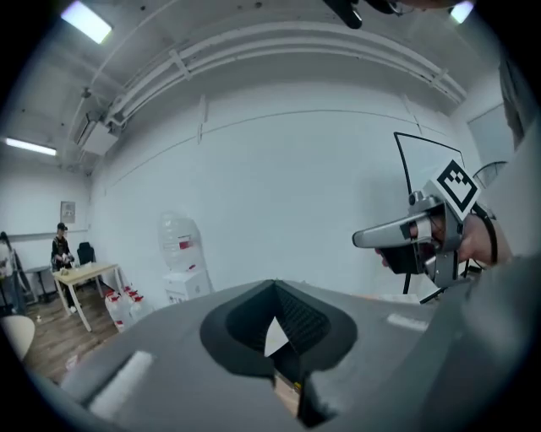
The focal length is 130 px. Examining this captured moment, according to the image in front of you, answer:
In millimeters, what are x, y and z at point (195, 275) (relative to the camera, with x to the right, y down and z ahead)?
(-624, 477, 893)

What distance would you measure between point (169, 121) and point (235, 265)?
1.88 metres

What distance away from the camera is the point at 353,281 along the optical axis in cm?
89.2

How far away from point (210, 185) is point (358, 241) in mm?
1138

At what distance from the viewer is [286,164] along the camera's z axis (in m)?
0.95

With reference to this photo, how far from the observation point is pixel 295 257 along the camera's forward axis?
37.41 inches

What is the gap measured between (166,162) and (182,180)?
38.0cm

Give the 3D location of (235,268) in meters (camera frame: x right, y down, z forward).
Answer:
(-0.312, 0.437, 1.009)

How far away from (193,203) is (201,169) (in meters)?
0.33

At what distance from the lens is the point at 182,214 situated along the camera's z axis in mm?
943

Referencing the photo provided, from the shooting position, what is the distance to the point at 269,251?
0.97m

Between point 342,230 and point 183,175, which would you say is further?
point 183,175

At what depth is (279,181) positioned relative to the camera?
95.8 centimetres

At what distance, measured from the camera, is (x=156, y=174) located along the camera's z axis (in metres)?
1.11

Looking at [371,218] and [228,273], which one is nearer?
[371,218]

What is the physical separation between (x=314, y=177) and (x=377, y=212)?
593 mm

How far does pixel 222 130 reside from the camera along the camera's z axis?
1.01 meters

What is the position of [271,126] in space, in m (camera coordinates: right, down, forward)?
(-0.006, -0.784, 0.960)

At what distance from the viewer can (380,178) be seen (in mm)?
857

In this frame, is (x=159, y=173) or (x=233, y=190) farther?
(x=159, y=173)

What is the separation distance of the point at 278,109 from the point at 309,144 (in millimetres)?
466
